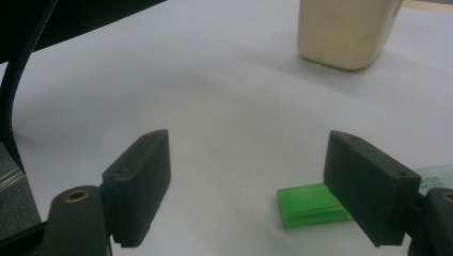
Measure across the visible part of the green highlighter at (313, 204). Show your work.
True size ≈ 2.3 cm
Edges: (310, 185), (316, 223)
Size in pixels = √((316 − 310)² + (223 − 185)²) = 38 px
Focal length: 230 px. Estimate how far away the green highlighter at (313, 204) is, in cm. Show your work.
Depth = focal length × true size ÷ size in pixels = 230 × 2.3 ÷ 38 = 13.9 cm
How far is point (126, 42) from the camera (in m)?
0.383
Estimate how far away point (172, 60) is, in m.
0.322
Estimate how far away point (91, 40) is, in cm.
40.5
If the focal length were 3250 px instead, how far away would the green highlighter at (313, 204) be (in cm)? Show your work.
Depth = focal length × true size ÷ size in pixels = 3250 × 2.3 ÷ 38 = 196.7 cm
